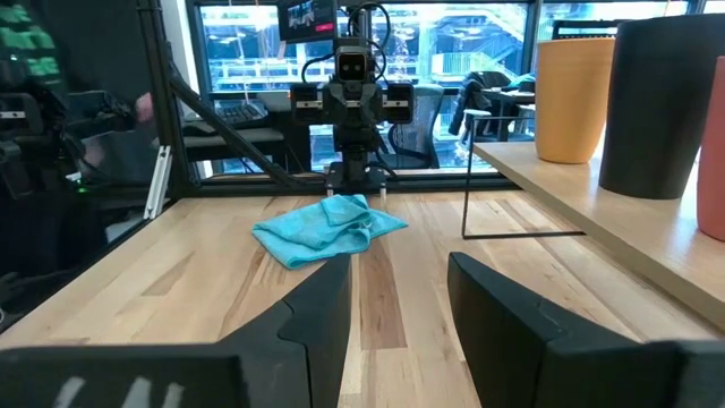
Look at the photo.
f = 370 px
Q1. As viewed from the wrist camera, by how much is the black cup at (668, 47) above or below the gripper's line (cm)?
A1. 7.0 cm up

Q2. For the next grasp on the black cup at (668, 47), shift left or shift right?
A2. right

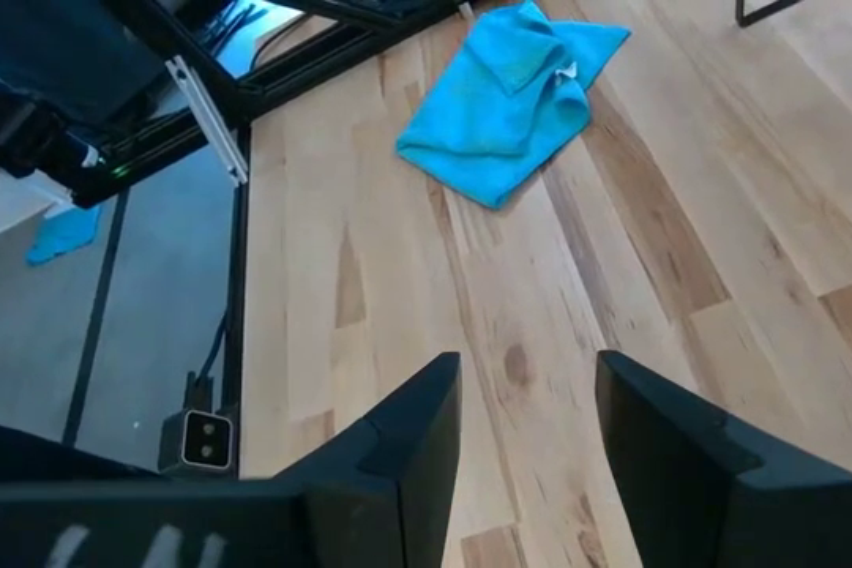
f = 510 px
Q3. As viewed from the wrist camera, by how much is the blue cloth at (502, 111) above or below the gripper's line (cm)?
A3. 4.1 cm up

